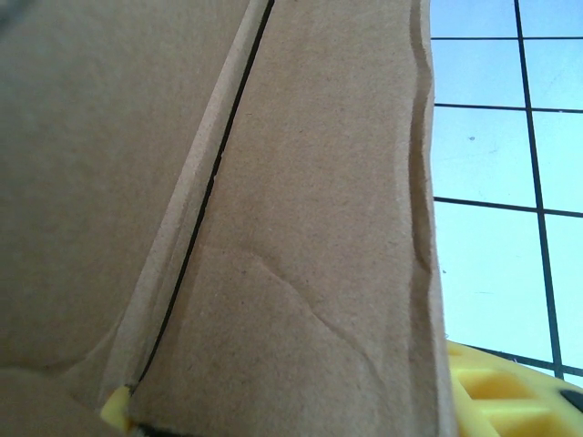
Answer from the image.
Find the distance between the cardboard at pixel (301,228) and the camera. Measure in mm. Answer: Close to 67 mm.
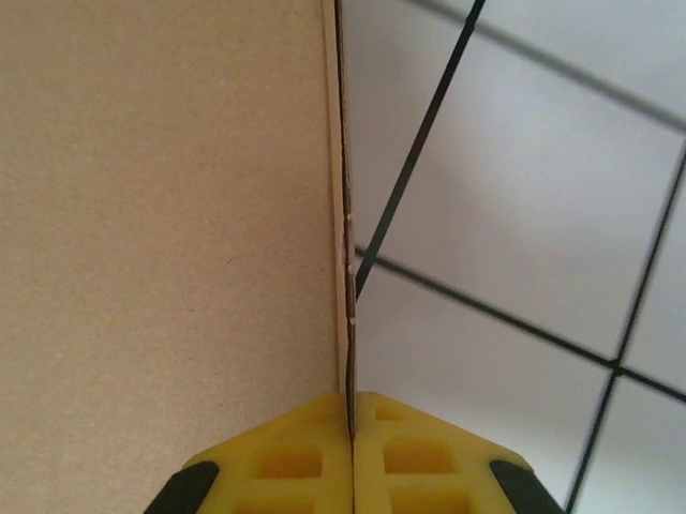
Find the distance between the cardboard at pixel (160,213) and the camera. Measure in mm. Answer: Close to 138 mm.
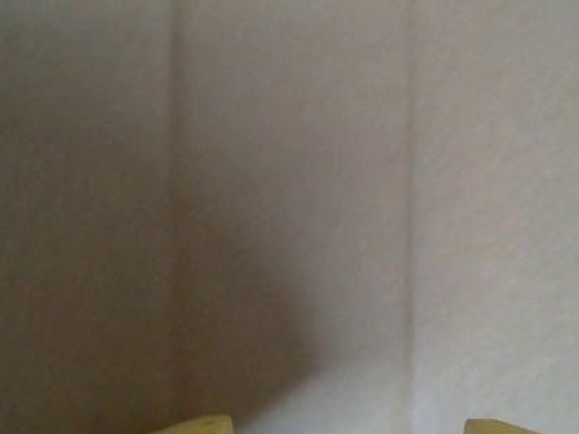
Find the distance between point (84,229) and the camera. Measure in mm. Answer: Close to 93 mm.
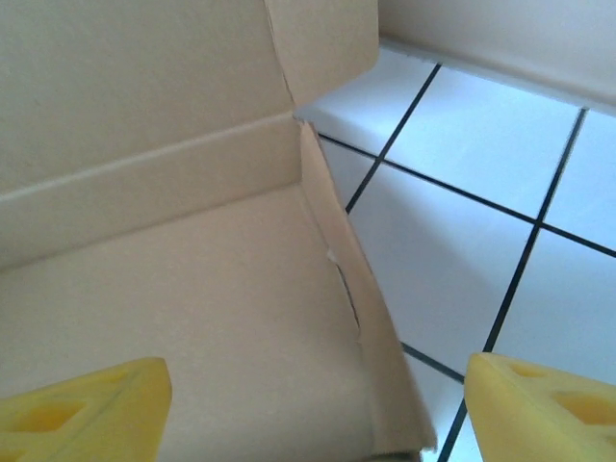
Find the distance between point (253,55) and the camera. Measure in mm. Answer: Close to 174 mm.
